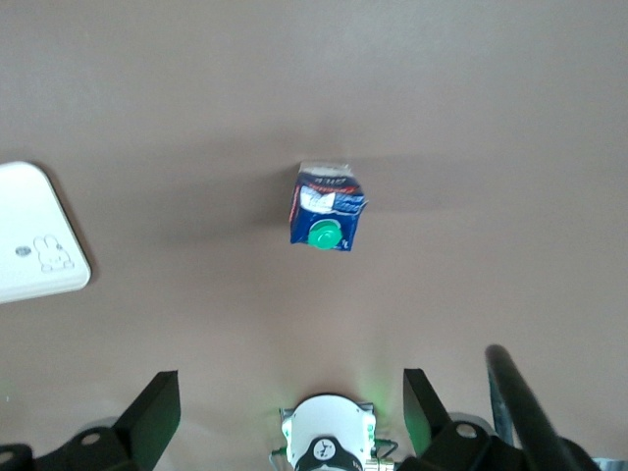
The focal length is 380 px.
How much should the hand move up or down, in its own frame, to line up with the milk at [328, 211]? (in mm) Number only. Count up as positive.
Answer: 60
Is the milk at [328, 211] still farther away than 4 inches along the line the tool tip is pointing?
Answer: yes
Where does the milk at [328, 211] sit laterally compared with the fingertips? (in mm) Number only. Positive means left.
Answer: -24
